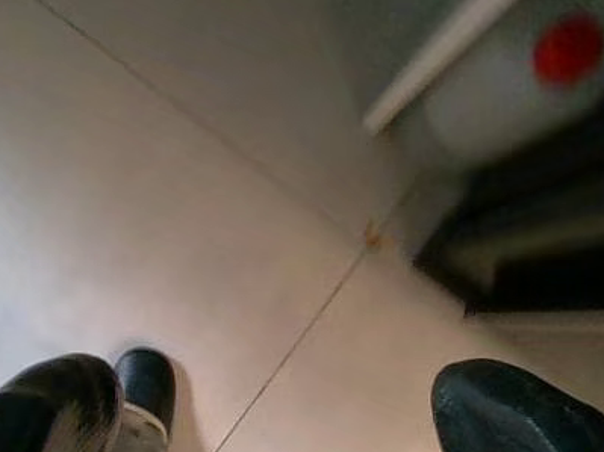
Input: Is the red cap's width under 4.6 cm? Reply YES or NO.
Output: NO
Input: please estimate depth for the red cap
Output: 43.9 cm
